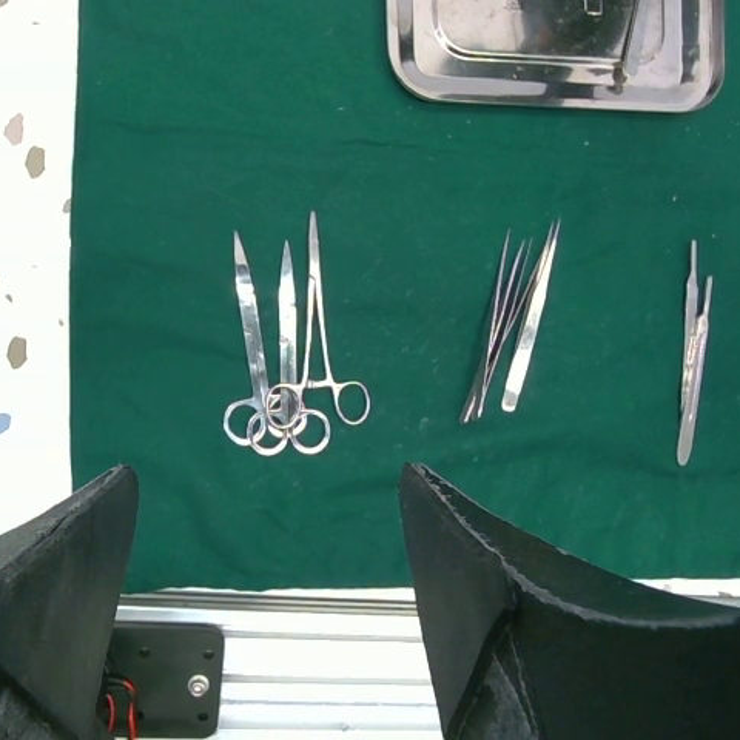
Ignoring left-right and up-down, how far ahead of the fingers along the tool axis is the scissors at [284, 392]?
~17.3 cm
